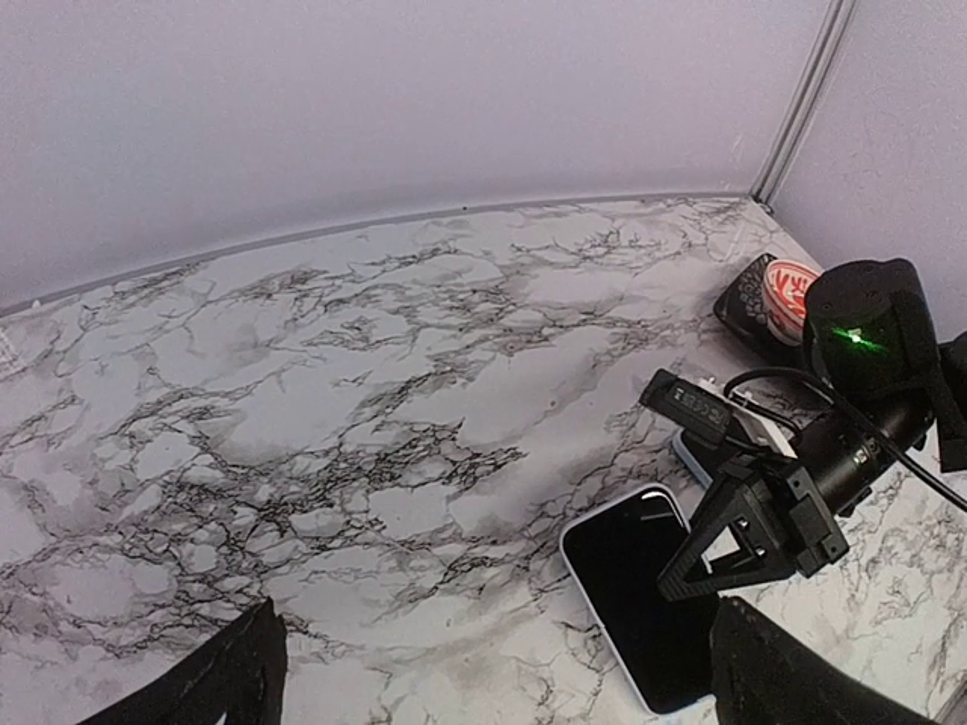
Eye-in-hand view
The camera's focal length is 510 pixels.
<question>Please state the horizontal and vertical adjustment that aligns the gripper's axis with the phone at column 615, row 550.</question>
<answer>right: 8.4 centimeters and down: 16.6 centimeters</answer>
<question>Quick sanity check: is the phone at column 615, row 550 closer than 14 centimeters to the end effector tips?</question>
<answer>no</answer>
